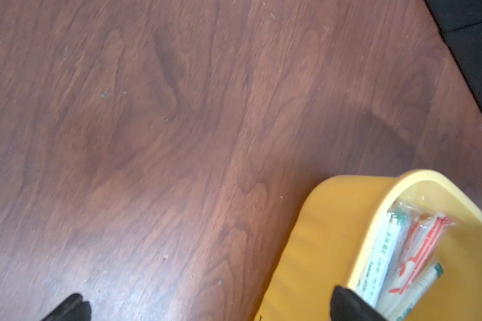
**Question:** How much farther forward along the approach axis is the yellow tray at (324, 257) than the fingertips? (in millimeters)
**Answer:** 47 millimeters

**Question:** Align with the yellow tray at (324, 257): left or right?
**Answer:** Right

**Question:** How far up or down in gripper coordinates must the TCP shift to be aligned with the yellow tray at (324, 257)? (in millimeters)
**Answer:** Down by 35 millimeters

